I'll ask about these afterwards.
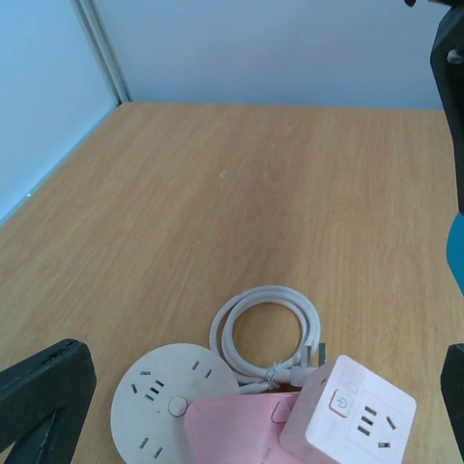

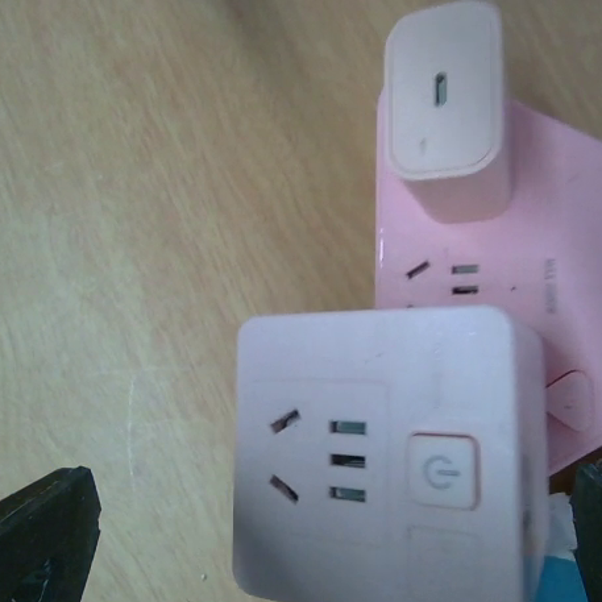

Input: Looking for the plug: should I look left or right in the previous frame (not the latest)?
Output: Right.
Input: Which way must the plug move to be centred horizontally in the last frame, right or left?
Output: Left.
